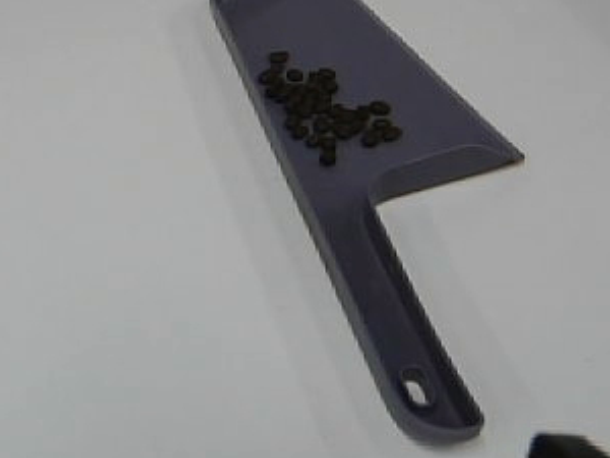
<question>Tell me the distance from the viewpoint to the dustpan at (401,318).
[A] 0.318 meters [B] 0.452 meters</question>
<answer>[B]</answer>
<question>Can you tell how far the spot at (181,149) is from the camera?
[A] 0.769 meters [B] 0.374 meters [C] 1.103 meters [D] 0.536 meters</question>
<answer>[D]</answer>
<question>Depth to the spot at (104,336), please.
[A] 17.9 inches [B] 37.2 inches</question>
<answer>[A]</answer>
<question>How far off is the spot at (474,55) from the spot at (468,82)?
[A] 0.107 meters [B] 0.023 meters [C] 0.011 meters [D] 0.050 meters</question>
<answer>[B]</answer>
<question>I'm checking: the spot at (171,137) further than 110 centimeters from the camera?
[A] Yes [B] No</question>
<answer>[B]</answer>
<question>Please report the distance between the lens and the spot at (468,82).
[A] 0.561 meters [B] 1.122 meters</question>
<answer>[A]</answer>
